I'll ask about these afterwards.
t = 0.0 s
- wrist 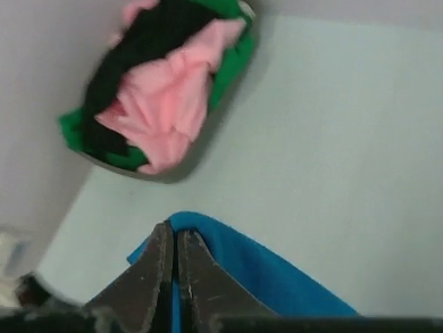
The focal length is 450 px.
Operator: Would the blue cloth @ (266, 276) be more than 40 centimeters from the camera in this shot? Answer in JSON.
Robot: {"value": false}
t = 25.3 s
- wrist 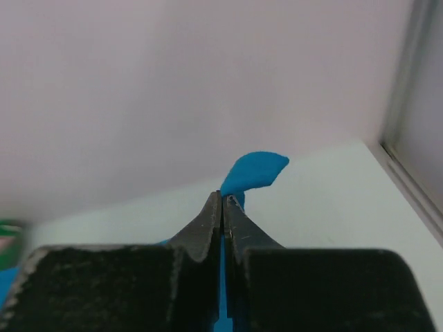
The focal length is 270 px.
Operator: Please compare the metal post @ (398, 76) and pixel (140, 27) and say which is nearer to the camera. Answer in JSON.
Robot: {"value": "pixel (140, 27)"}
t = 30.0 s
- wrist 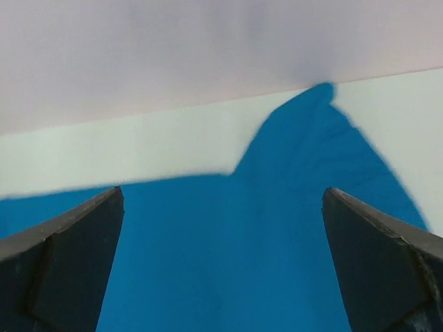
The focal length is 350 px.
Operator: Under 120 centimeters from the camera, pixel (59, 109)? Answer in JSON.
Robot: {"value": true}
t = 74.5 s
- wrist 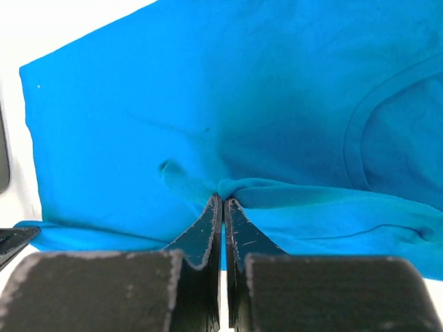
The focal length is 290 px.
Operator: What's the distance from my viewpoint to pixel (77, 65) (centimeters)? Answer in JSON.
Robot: {"value_cm": 44.9}
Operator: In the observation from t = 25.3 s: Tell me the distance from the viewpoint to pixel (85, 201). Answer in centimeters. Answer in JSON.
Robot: {"value_cm": 68.2}
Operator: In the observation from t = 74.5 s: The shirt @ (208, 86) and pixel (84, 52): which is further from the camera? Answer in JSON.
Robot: {"value": "pixel (84, 52)"}
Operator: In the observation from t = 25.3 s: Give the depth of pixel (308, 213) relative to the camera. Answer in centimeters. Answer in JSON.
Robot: {"value_cm": 57.1}
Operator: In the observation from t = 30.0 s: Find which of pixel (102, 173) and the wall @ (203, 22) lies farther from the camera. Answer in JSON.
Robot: {"value": "pixel (102, 173)"}
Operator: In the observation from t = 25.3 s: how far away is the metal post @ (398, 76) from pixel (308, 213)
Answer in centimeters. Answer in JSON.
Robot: {"value_cm": 31.8}
